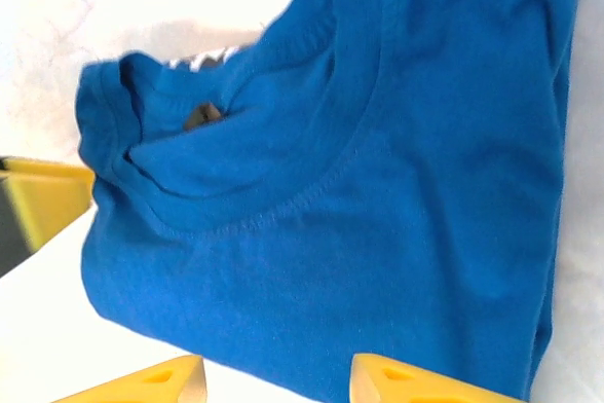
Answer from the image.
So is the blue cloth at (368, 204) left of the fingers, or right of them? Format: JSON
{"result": "right"}

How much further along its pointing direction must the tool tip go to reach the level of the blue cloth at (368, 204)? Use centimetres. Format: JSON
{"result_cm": 6.7}

